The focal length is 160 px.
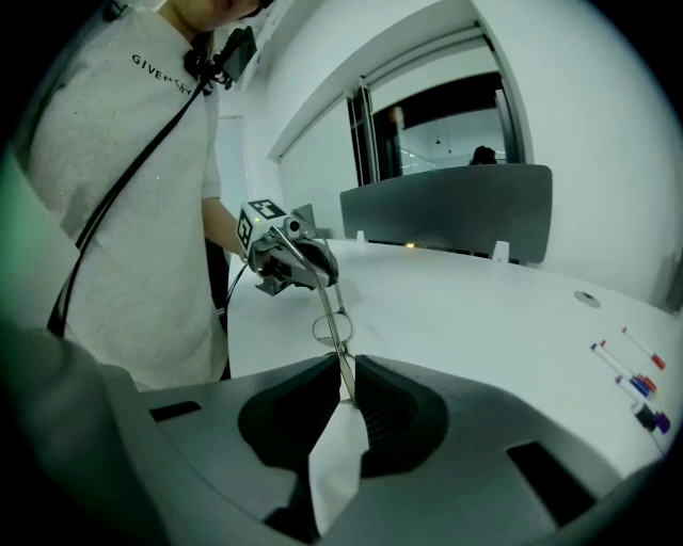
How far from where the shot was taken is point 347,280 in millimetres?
388

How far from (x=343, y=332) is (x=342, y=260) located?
35.5cm

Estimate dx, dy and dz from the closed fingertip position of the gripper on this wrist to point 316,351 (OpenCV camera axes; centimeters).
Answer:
(-2.9, 4.6, 8.9)

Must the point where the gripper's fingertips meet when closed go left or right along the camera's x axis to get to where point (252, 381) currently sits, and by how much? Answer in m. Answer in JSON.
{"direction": "left", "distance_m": 0.034}

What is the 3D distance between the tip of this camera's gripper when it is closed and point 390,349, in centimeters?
10.5

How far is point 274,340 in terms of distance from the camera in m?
0.222

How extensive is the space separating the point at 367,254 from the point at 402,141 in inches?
39.26

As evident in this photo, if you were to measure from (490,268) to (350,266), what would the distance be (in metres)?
0.387

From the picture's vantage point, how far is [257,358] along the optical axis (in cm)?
18.9

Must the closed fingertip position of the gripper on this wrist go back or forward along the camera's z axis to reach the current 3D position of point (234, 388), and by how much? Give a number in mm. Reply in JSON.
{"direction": "back", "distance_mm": 57}

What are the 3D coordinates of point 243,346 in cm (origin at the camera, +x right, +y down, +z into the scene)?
(-15.4, 11.0, 21.4)

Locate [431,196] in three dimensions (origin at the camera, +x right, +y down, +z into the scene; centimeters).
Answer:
(27.5, -24.5, 44.4)

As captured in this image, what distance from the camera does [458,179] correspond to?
360mm

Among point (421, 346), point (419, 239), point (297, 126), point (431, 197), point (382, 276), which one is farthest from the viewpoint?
point (297, 126)

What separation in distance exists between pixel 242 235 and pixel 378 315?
0.253 metres

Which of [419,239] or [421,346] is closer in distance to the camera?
[421,346]

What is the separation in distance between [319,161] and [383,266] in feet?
3.926

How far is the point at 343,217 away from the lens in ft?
2.736

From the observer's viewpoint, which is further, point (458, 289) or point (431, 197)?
point (431, 197)

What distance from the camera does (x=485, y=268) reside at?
1.102 feet

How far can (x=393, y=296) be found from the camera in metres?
0.292

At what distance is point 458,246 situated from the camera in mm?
436

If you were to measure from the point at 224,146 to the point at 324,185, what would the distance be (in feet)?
4.768

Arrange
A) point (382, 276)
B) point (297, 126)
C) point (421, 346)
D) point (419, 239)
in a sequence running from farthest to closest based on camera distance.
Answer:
point (297, 126) → point (419, 239) → point (382, 276) → point (421, 346)

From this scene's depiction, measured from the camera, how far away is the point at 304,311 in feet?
0.939

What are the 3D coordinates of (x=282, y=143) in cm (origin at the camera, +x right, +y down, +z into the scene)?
(-66.4, -140.7, 139.0)
